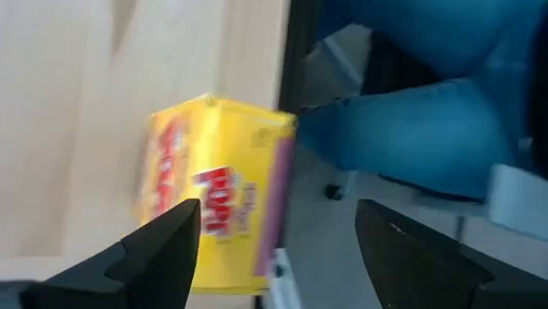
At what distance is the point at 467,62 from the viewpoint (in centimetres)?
61.4

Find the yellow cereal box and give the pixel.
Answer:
(219, 194)

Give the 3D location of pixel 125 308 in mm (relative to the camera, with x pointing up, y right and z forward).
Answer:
(-26, -25, 56)

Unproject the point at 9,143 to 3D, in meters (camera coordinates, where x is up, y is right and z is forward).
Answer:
(0.007, -0.158, 0.192)

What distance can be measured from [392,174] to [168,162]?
2.018 feet

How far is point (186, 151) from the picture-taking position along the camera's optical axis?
137mm

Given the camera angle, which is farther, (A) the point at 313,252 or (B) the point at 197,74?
(A) the point at 313,252

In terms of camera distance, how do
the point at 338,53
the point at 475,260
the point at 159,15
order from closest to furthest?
the point at 475,260
the point at 159,15
the point at 338,53

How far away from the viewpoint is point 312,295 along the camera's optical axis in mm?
1331

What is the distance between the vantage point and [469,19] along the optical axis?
1.883 feet

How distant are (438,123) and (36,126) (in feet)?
1.947

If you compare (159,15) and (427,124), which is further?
(427,124)

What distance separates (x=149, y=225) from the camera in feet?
0.269

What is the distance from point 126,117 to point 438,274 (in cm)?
20.8

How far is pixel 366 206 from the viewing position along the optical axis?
0.102 metres

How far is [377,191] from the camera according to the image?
1.460 meters

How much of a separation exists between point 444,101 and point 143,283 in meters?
0.646

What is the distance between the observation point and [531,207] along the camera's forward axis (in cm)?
57.2
